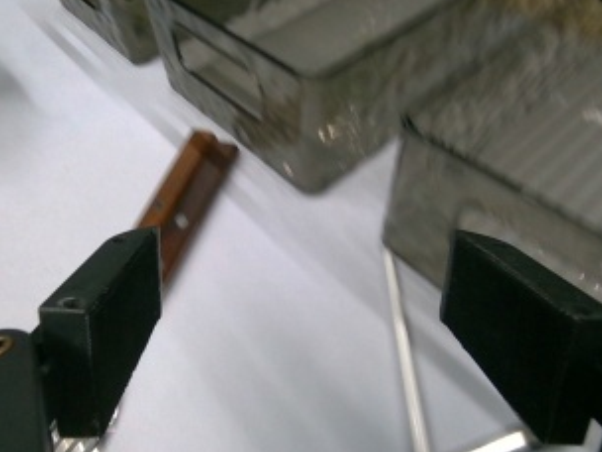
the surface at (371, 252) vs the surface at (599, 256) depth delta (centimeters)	8
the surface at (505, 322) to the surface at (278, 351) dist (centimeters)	12
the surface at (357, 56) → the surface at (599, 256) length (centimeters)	11
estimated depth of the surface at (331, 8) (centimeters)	35
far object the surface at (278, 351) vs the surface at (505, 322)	surface at (278, 351)
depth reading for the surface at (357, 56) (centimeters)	18
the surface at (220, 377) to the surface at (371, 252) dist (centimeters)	9
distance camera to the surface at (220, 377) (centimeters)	18
